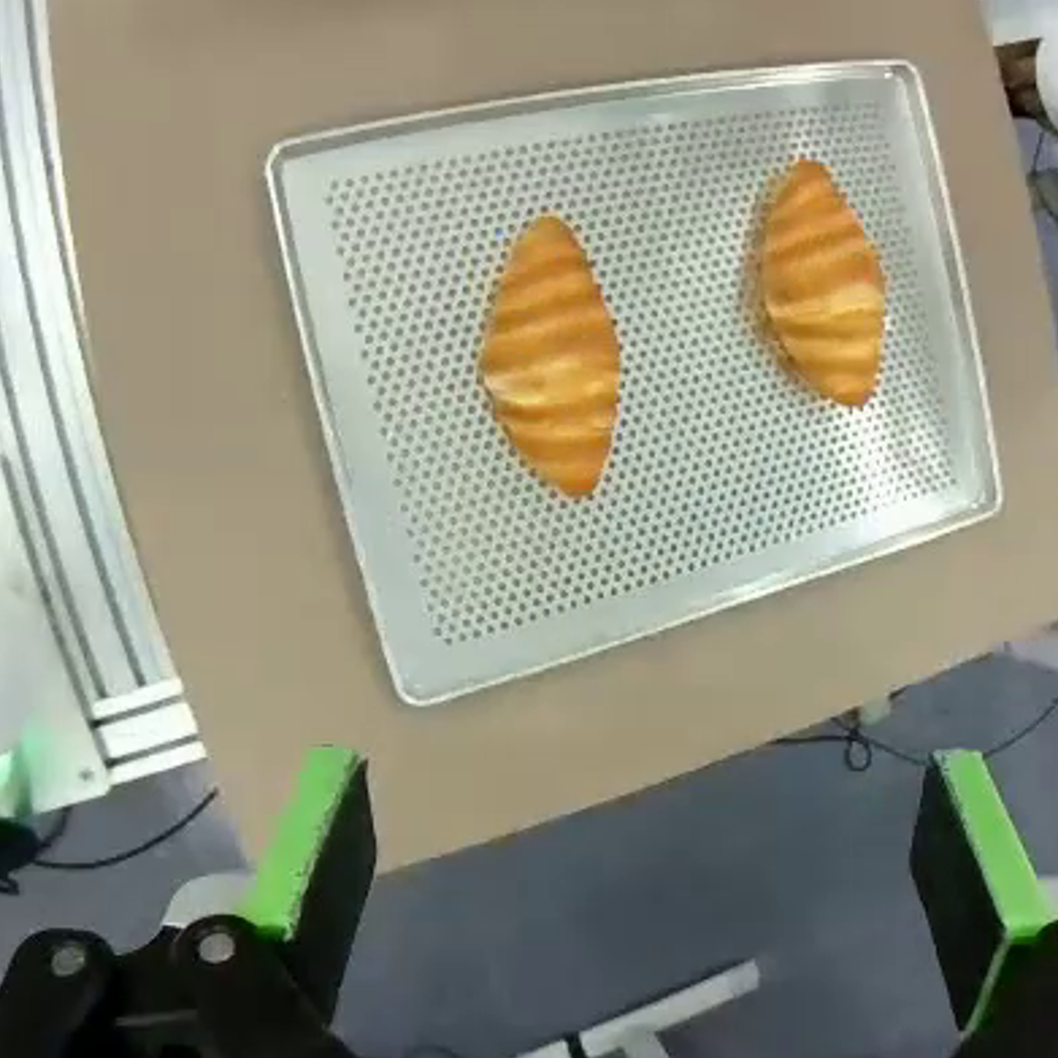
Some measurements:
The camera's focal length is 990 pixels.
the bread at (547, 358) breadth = 71 mm
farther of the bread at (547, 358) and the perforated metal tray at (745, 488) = the perforated metal tray
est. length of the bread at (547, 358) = 140 mm
